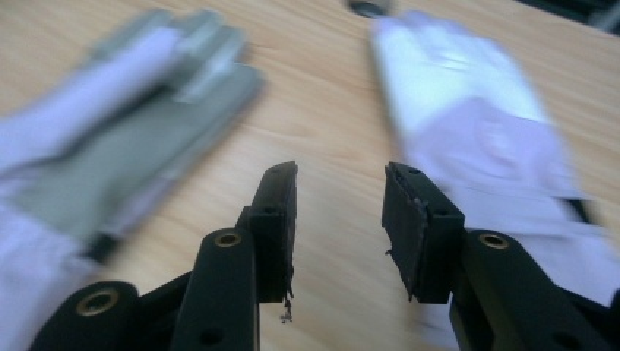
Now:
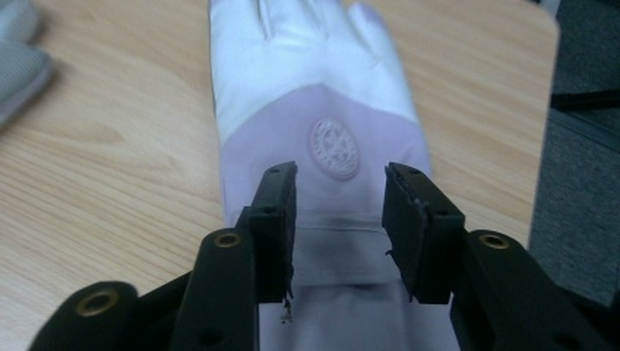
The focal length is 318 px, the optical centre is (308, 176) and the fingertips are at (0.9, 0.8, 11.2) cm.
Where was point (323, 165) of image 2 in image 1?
[495, 156]
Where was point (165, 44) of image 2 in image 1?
[334, 67]
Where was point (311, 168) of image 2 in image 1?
[485, 158]
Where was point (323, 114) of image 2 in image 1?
[484, 119]
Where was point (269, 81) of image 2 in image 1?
[440, 93]
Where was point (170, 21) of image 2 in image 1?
[333, 50]
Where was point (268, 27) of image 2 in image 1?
[429, 53]
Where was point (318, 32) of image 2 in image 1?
[466, 58]
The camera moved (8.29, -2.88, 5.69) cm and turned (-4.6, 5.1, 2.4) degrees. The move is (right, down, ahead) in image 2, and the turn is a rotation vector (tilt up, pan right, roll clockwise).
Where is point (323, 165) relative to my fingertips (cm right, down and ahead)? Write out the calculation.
In image 1: (495, 156)
Lens distortion: small
Corrected for the turn = (495, 156) rotated by (4.6, -5.1, -2.4) degrees = (459, 125)
Parallax in x = 459 - 323 = 136 px
Pixels from centre = 459 - 308 = 151 px
Depth = (focal length * move right - pixels from centre * move ahead) / parallax = (318 * 8.29 - 151 * 5.69) / 136 = (2636.22 - 859.19) / 136 = 1777.03 / 136 = 13.1 cm
Right of the camera = (x - centre x) * depth / focal length = (323 - 308) * 13.1 / 318 = 0.6 cm
Down from the camera = (y - centre y) * depth / focal length = (165 - 176) * 13.1 / 318 = -0.5 cm
Offset = (right, down, depth) - fingertips = (0.6, -0.5, 13.1) - (0.9, 0.8, 11.2) = (-0.3, -1.3, 1.9) cm
Between the fingers? no
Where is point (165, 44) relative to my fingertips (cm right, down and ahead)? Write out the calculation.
In image 1: (334, 67)
Lens distortion: small
Corrected for the turn = (334, 67) rotated by (4.6, -5.1, -2.4) degrees = (301, 38)
Parallax in x = 301 - 165 = 136 px
Pixels from centre = 301 - 308 = -7 px
Depth = (focal length * move right - pixels from centre * move ahead) / parallax = (318 * 8.29 - (-7) * 5.69) / 136 = (2636.22 - (-39.83)) / 136 = 2676.05 / 136 = 19.7 cm
Right of the camera = (x - centre x) * depth / focal length = (165 - 308) * 19.7 / 318 = -8.9 cm
Down from the camera = (y - centre y) * depth / focal length = (44 - 176) * 19.7 / 318 = -8.2 cm
Offset = (right, down, depth) - fingertips = (-8.9, -8.2, 19.7) - (0.9, 0.8, 11.2) = (-9.8, -9.0, 8.5) cm
Between the fingers? no
